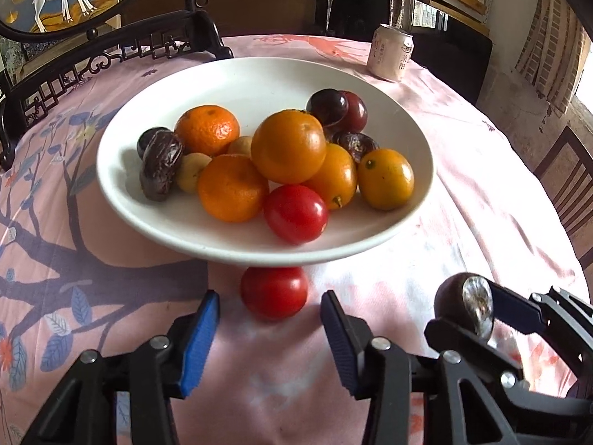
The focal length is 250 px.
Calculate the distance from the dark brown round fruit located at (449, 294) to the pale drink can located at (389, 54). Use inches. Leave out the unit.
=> 14.1
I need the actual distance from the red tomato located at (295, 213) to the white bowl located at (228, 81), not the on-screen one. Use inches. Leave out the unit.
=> 7.9
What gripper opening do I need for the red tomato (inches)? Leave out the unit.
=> 1.1
